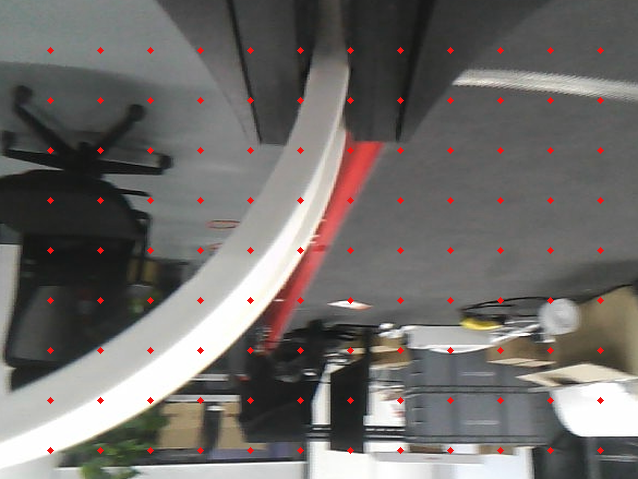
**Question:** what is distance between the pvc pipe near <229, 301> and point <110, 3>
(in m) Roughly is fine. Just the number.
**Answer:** 2.32

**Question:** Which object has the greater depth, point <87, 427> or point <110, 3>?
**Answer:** point <110, 3>

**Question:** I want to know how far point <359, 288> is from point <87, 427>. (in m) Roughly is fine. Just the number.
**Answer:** 1.36

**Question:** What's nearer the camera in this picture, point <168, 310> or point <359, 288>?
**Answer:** point <168, 310>

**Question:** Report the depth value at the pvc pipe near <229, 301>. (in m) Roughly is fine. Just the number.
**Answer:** 0.08

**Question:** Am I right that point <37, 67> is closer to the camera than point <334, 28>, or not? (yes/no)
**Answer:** no

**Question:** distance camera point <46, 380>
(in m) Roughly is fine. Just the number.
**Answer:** 0.08

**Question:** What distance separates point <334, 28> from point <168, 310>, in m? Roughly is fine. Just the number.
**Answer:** 0.05

